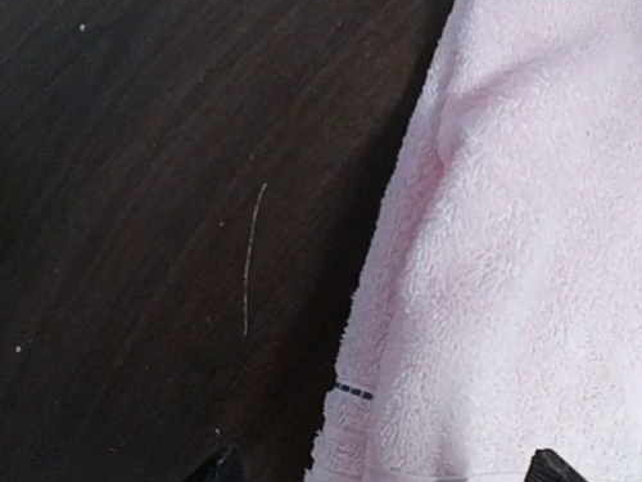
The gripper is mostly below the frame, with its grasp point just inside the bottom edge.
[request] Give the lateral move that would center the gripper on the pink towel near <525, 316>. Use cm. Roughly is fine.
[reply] 5 cm to the right.
